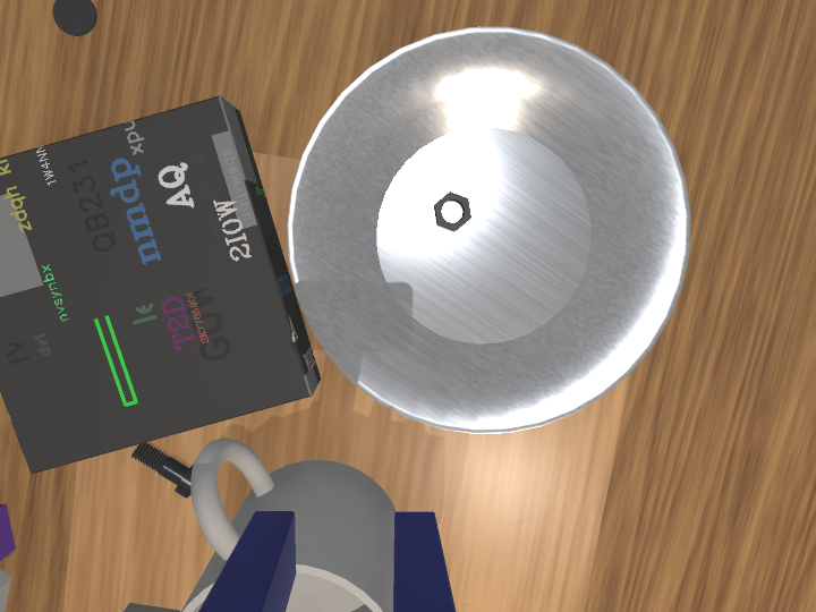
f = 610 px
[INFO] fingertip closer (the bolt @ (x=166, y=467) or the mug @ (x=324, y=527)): the mug
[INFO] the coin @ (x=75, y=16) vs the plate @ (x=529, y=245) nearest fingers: the plate
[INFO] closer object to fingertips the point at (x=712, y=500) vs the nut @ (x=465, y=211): the nut @ (x=465, y=211)
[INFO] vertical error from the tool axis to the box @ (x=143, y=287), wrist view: up: 0.030 m
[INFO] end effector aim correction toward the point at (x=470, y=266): right: 0.046 m, up: 0.036 m
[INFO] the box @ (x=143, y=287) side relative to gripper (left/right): left
